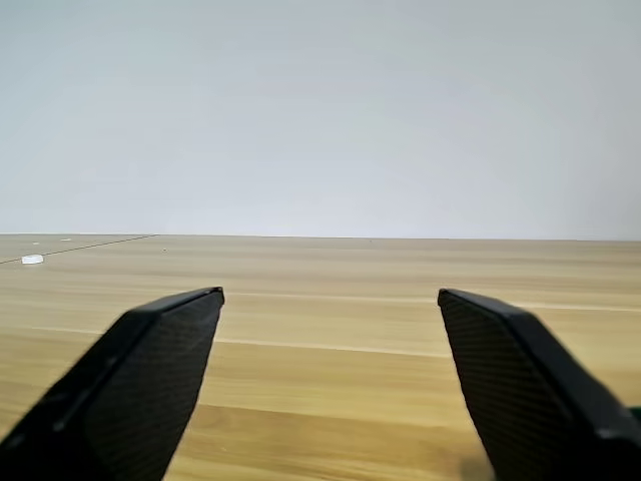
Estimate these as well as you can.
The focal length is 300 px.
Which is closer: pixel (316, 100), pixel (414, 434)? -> Pixel (414, 434)
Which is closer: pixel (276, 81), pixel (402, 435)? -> Pixel (402, 435)
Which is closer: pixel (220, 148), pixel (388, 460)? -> Pixel (388, 460)
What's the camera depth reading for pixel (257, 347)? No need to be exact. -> 26 cm
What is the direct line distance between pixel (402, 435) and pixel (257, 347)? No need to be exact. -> 14 cm
